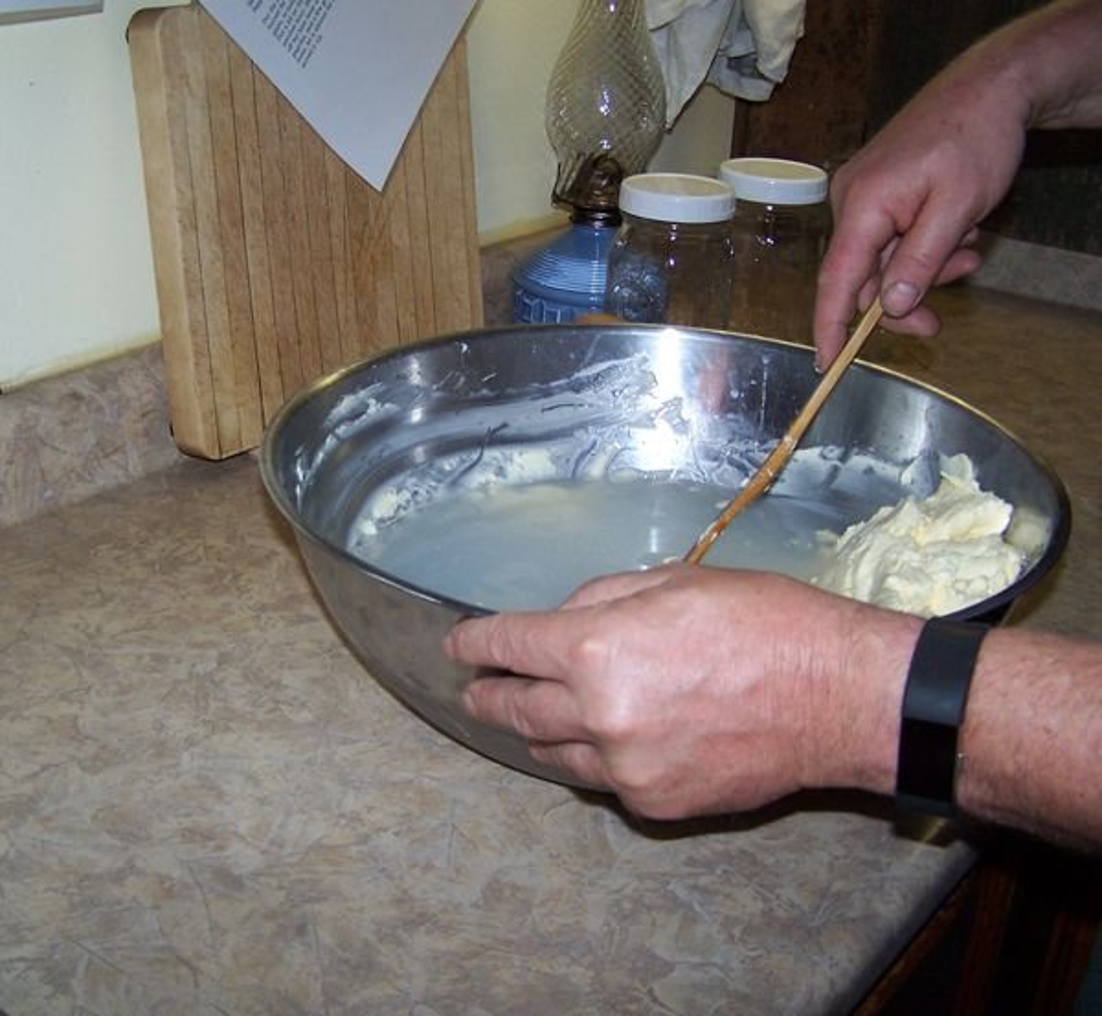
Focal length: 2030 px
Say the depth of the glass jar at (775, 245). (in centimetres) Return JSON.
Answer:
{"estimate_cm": 123.8}
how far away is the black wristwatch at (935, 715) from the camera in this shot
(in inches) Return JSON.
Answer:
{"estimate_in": 28.5}
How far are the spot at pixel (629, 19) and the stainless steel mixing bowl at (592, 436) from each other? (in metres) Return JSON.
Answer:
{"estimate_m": 0.282}
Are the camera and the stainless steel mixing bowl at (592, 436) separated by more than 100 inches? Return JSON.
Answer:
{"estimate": false}
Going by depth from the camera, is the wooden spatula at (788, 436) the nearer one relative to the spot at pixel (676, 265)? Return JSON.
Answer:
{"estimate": true}
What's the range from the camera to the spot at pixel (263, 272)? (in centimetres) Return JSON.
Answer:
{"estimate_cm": 105.1}
